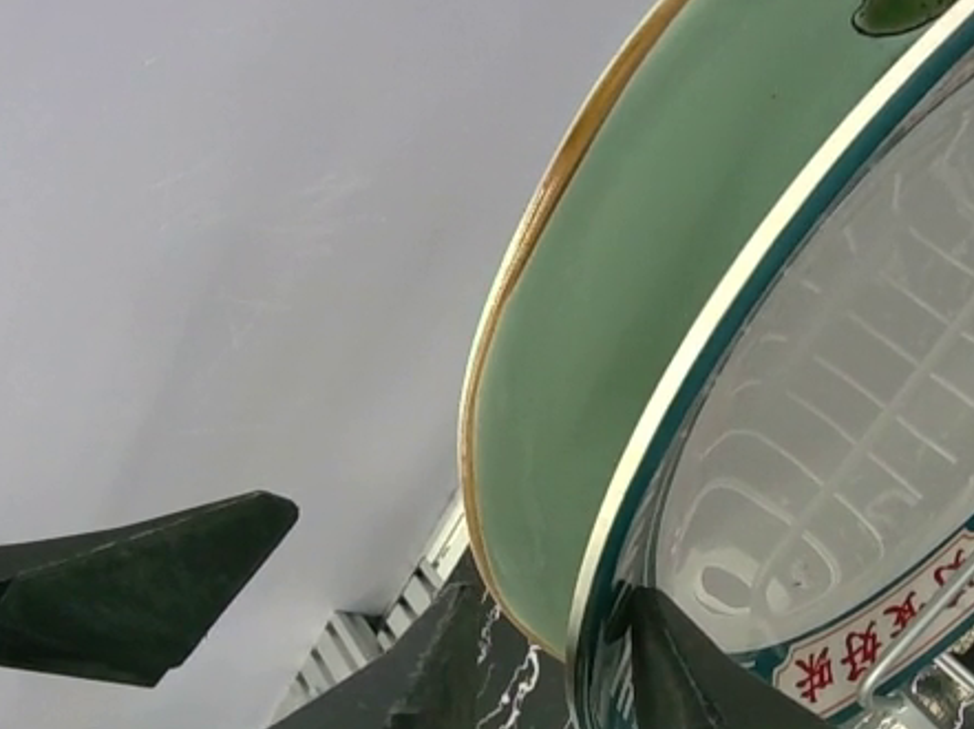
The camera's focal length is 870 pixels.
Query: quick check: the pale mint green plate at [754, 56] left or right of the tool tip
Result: right
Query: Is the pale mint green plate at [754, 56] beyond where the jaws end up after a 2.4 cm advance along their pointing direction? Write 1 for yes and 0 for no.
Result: 1
